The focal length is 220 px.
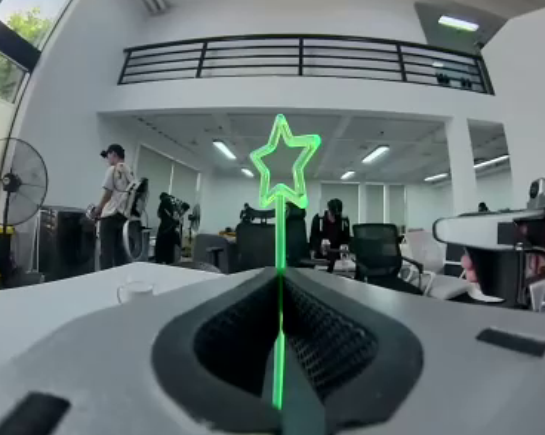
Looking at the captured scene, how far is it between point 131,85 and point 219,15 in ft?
6.64

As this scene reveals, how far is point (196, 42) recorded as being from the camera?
111.07 inches

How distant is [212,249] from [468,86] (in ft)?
15.12

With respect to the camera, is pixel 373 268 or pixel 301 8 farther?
pixel 301 8

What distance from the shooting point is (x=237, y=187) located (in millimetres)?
7266

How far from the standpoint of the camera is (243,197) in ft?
23.95

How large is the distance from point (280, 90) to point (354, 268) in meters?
2.35

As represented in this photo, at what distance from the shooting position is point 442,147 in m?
4.11

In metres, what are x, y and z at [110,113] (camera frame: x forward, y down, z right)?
(2.923, -1.564, -2.708)

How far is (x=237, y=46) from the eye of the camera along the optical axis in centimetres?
282.4

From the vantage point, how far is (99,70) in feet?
8.54

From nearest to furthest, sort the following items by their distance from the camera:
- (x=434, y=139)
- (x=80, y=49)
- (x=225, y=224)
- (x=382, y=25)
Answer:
(x=80, y=49) → (x=382, y=25) → (x=434, y=139) → (x=225, y=224)

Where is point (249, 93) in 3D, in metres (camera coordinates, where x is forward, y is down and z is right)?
(2.629, -1.620, -0.317)

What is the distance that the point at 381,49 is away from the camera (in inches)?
101.51

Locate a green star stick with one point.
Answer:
[285,170]

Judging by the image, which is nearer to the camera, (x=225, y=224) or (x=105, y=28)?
(x=105, y=28)

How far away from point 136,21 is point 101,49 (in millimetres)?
1206

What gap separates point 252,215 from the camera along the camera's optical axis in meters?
2.39
